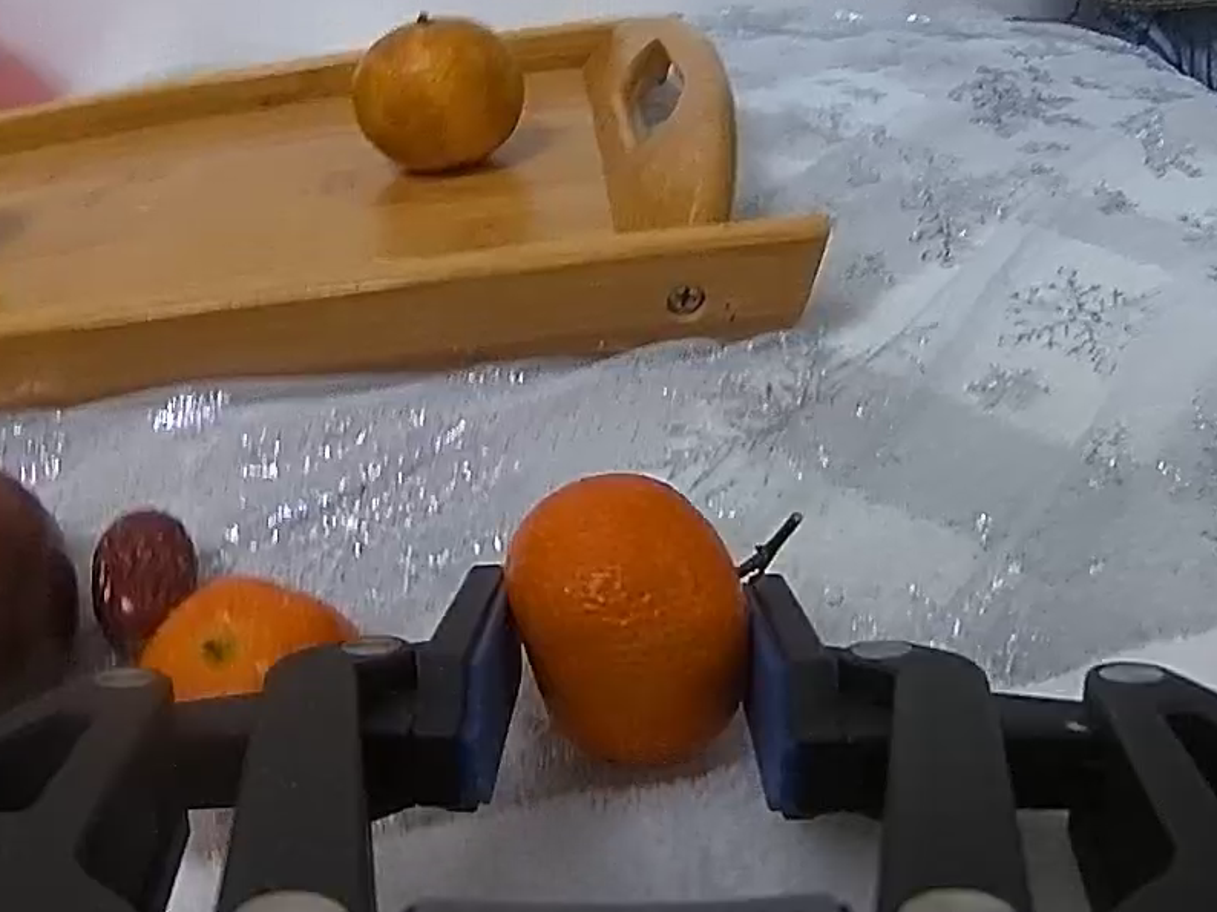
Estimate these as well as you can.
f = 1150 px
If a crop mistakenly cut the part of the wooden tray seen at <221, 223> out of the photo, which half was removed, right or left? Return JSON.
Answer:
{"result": "left"}
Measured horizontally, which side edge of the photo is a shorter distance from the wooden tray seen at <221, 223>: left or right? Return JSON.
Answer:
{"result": "left"}
